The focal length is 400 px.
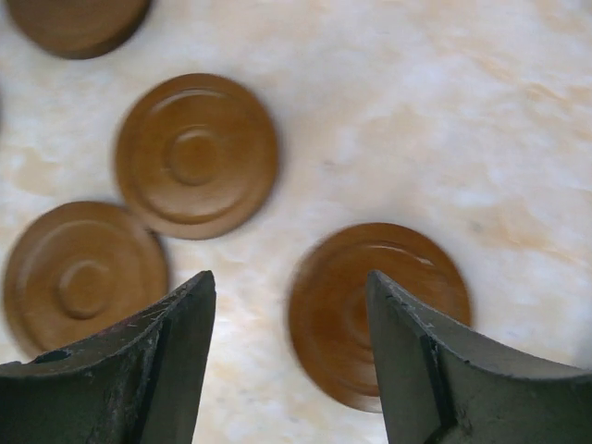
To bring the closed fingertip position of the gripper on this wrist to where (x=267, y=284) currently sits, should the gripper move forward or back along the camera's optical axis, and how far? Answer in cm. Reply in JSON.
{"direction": "forward", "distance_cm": 10.2}

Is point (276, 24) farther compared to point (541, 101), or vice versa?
point (276, 24)

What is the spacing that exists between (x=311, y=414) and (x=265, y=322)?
0.200ft

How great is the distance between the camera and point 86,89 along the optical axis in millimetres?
282

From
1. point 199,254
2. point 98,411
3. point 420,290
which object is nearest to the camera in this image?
point 98,411

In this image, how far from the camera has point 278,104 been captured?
10.52 inches

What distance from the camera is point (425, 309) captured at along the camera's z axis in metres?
0.11

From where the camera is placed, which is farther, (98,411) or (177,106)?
(177,106)

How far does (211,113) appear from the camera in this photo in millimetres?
262

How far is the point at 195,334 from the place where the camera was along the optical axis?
0.388 feet

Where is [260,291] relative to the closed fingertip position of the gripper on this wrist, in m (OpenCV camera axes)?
(-0.020, 0.022, 0.102)

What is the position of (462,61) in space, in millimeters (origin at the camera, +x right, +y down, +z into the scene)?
(109, -105, 260)

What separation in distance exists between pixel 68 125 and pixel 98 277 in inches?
4.34

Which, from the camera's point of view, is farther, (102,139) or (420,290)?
(102,139)

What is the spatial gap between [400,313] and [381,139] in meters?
0.17

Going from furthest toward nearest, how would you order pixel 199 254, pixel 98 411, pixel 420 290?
pixel 199 254 → pixel 420 290 → pixel 98 411

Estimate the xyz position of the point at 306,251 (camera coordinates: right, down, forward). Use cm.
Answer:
(0.7, 1.8, 25.2)

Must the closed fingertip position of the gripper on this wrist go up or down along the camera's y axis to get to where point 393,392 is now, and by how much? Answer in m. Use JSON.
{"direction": "down", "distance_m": 0.025}

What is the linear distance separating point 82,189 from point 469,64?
0.27 m

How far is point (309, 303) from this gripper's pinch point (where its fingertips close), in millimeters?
94

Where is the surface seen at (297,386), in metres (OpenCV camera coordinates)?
(0.001, 0.099, 0.241)

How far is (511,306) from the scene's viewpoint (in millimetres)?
236

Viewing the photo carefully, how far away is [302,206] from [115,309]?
13.4cm

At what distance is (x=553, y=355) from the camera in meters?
0.23

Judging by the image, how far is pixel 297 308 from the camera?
23.8cm

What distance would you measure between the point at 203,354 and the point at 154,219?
0.15 m

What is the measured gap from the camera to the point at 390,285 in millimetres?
127
